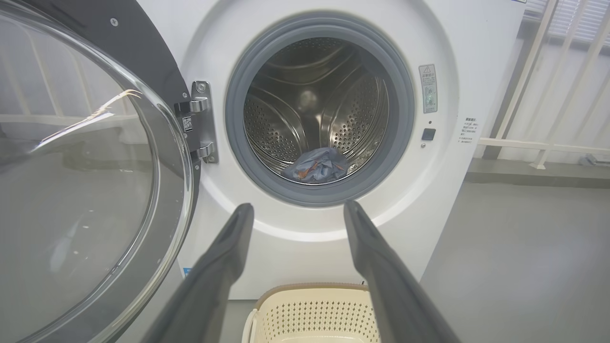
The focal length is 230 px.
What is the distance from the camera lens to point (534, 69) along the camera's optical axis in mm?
1234

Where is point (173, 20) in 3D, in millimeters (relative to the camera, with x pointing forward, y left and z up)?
(317, 187, 230)

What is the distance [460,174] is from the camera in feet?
1.505

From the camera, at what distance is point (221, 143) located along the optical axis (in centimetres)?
41.9

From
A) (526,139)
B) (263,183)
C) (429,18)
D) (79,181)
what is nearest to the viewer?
(79,181)

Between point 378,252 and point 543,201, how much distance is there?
1.749 m

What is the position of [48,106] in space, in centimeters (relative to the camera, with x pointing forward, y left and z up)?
(16.8, 19.9, 6.0)

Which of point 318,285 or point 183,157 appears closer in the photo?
point 183,157

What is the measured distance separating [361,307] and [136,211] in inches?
18.98

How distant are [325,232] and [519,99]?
61.94 inches

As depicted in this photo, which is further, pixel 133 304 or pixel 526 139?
pixel 526 139

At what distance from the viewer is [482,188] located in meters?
1.335

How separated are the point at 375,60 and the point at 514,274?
870 millimetres

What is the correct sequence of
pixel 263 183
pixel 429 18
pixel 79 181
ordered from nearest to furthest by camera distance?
pixel 79 181
pixel 429 18
pixel 263 183

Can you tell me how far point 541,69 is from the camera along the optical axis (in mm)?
1231

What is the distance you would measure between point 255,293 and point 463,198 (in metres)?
1.156

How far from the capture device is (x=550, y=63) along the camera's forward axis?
121.4cm

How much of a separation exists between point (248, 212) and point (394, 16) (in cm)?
39.7

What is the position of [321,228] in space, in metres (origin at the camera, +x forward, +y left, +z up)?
(0.517, -0.036, -0.101)

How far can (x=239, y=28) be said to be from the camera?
34.2cm

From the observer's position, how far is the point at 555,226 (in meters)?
1.022

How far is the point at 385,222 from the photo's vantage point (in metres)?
0.500

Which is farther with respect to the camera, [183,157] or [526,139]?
[526,139]
